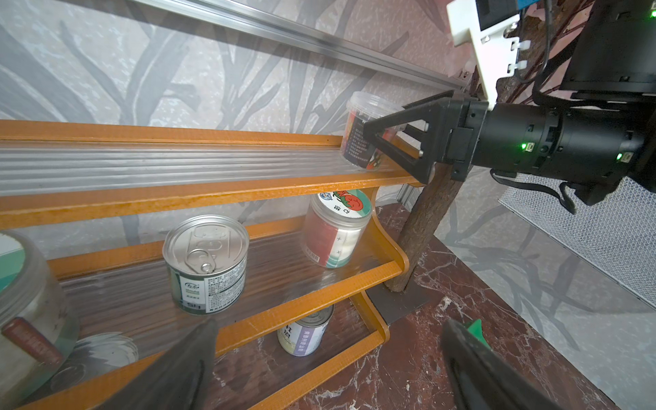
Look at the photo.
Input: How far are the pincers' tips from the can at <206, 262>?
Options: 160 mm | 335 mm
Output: 160 mm
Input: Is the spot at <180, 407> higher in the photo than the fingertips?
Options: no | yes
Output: no
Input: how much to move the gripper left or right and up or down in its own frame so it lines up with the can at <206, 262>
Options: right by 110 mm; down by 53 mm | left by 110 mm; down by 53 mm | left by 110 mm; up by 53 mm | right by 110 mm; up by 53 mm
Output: left by 110 mm; down by 53 mm
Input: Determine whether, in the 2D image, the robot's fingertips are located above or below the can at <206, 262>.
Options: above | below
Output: below
